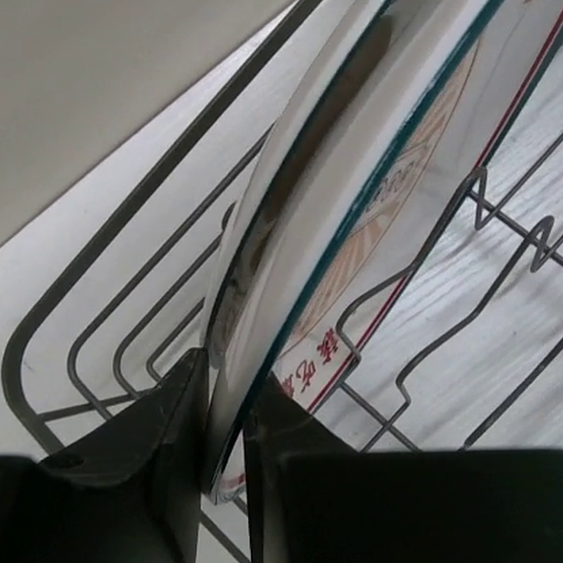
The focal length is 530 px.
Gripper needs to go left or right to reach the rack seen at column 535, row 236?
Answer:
Right, that's it.
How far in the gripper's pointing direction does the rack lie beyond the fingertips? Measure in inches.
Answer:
4.3 in ahead.
